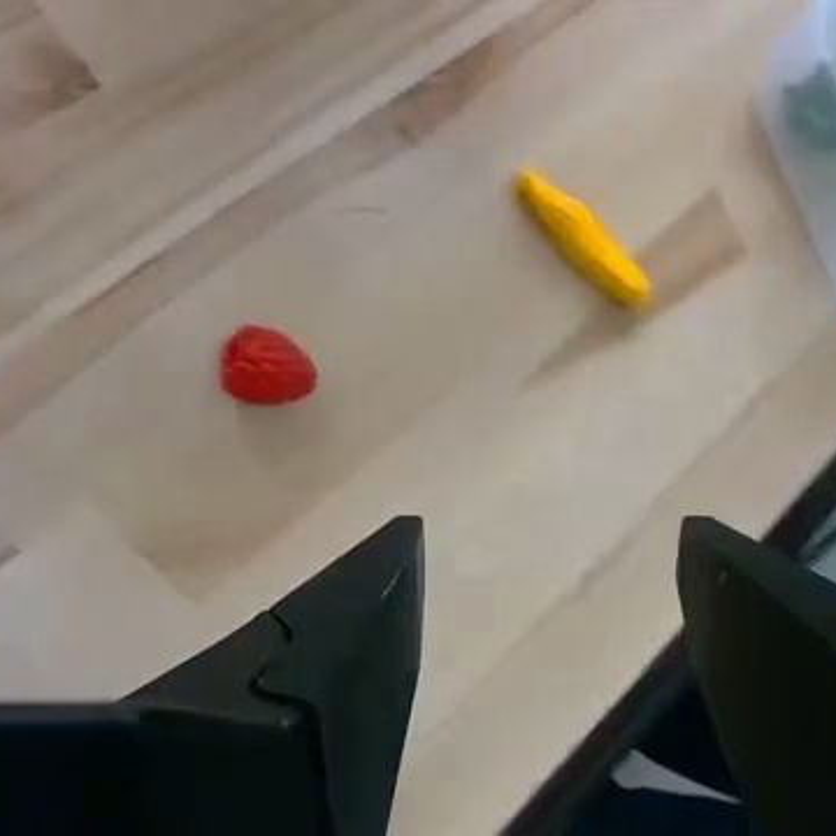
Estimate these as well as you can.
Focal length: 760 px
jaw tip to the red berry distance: 13.6 centimeters.
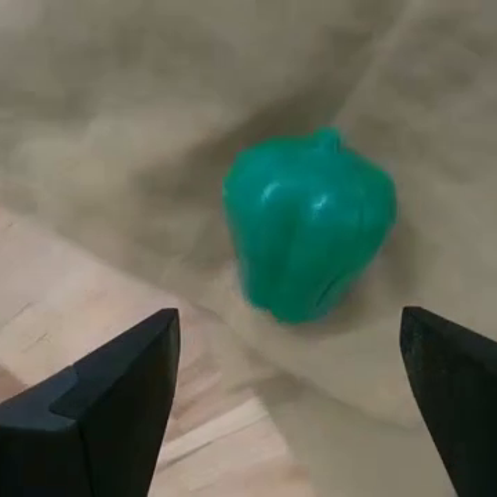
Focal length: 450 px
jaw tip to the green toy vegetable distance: 3.3 centimeters.
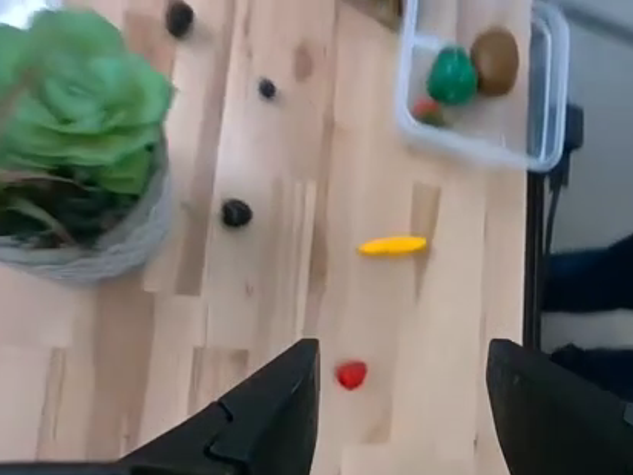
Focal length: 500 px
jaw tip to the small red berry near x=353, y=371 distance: 32.9 centimeters.
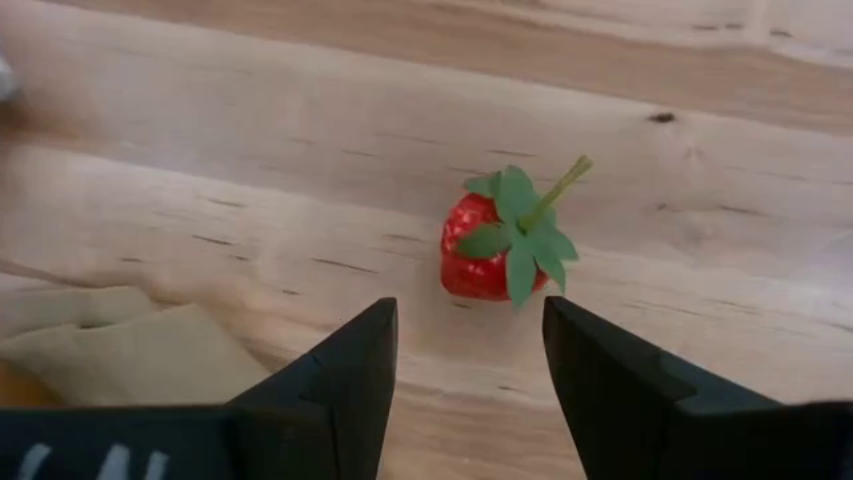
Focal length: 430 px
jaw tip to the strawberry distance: 1.9 centimeters.
